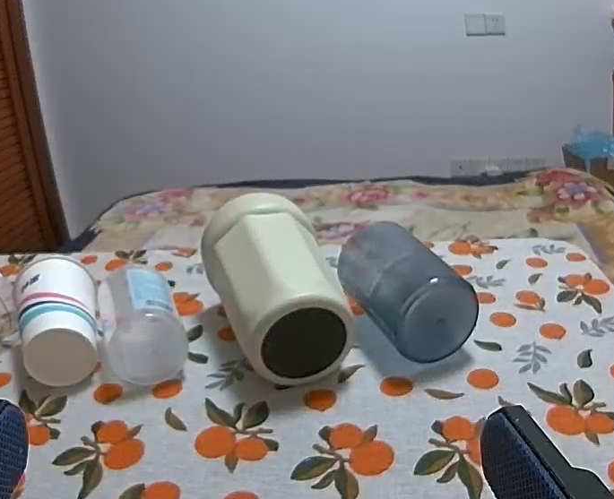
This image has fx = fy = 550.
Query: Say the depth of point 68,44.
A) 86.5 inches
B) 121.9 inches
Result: A
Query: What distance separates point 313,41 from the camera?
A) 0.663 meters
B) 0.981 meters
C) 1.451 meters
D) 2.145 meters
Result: D
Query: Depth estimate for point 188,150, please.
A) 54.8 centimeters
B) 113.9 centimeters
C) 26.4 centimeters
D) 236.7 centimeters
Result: D
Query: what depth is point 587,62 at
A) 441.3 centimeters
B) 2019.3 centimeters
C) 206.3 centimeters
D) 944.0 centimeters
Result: C
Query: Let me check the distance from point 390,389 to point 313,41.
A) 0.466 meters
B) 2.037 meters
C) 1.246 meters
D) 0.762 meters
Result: B
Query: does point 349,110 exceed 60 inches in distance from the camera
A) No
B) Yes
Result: B
